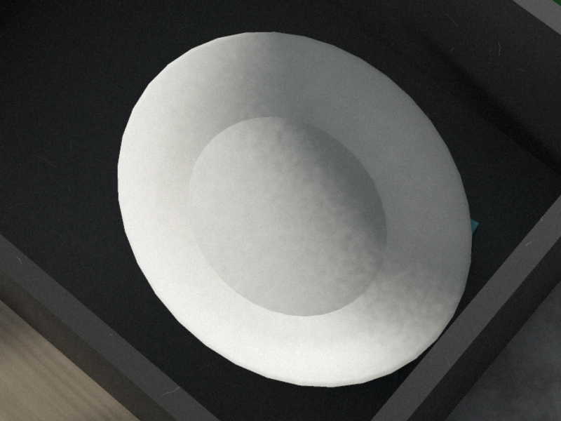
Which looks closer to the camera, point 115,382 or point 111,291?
point 115,382

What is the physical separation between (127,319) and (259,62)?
184 millimetres

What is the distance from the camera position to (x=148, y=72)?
1007 millimetres

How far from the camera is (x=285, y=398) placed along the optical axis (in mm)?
932

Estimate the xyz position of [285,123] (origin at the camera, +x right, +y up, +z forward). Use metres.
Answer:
(0.003, 0.050, 0.897)

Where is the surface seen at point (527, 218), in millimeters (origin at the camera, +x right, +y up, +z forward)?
(154, -5, 963)

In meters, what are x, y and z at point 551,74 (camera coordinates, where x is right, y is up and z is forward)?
(0.152, 0.076, 0.867)

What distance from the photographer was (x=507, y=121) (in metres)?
0.964

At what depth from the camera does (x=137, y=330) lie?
0.950 m

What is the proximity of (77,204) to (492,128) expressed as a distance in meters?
0.269

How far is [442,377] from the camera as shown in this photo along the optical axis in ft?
2.501

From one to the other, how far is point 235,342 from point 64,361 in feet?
0.569

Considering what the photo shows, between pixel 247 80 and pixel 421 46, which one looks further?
pixel 421 46

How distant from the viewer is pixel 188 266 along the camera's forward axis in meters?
0.831

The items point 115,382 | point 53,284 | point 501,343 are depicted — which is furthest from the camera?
point 501,343

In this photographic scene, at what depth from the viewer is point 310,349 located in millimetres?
836

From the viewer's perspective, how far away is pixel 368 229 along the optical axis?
89.1 centimetres

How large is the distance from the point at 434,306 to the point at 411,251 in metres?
0.038

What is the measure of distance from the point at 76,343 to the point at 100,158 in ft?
0.648

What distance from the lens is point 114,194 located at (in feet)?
3.215

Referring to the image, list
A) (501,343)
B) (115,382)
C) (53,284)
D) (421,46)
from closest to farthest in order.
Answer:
1. (53,284)
2. (115,382)
3. (501,343)
4. (421,46)

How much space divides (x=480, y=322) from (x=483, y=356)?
0.327 ft
